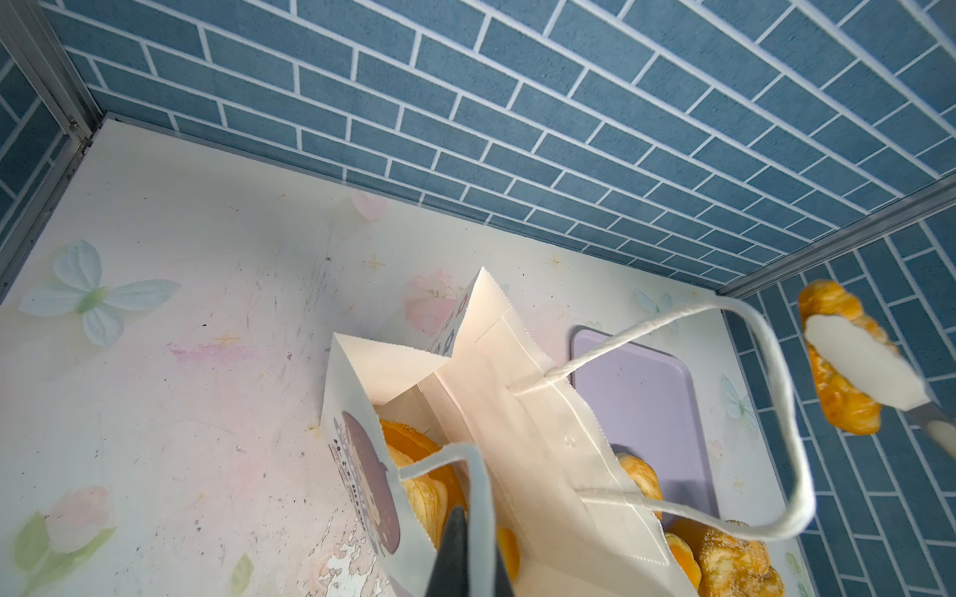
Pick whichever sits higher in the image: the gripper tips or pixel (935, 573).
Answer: the gripper tips
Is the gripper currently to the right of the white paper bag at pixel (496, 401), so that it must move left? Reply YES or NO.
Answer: NO
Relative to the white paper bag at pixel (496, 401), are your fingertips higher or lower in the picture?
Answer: lower
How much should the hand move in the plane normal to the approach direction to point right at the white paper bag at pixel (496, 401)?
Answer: right by 2.4 cm / down by 7.0 cm
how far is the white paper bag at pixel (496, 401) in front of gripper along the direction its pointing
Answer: 13.4 cm
